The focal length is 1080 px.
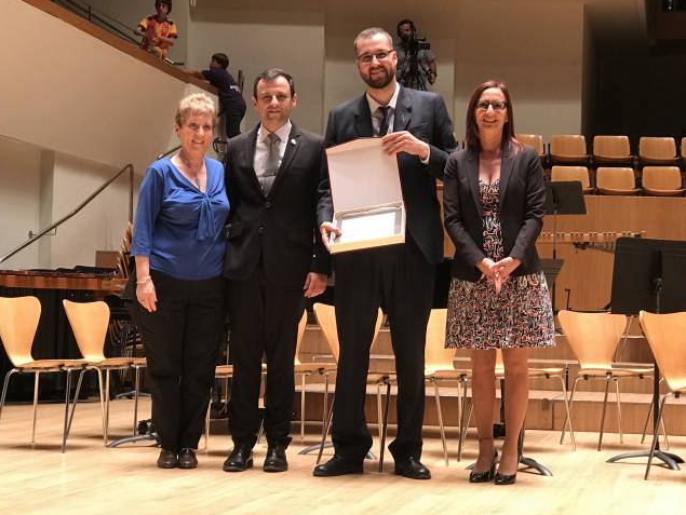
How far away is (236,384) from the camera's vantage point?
14.3ft

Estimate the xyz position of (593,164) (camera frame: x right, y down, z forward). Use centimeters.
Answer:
(266, -98, 1138)

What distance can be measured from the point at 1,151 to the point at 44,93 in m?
0.98

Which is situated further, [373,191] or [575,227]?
[575,227]

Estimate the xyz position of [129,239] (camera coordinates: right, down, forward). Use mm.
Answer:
(-1720, -148, 8734)

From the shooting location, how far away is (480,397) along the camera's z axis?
4.17 m

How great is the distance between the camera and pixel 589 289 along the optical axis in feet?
31.1

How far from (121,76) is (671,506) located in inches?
339

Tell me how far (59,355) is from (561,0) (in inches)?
335

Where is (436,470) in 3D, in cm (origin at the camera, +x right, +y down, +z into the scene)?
(39, 89, 449)

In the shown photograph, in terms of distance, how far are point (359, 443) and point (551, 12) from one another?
1077cm

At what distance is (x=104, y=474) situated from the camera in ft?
13.7

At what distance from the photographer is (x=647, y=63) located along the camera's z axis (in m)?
16.4

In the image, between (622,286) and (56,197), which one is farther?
(56,197)

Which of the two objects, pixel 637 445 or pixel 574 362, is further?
pixel 574 362

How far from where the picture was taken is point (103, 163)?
11.9m

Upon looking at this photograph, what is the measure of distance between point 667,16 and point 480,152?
37.0ft

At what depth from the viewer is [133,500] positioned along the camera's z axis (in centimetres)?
354

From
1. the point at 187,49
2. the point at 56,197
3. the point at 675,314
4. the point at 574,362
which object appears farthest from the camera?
the point at 187,49

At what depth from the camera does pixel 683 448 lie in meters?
5.56

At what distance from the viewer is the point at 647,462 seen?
476cm

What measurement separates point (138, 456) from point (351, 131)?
5.68 ft

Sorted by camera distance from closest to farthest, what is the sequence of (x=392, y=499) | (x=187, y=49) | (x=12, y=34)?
(x=392, y=499), (x=12, y=34), (x=187, y=49)
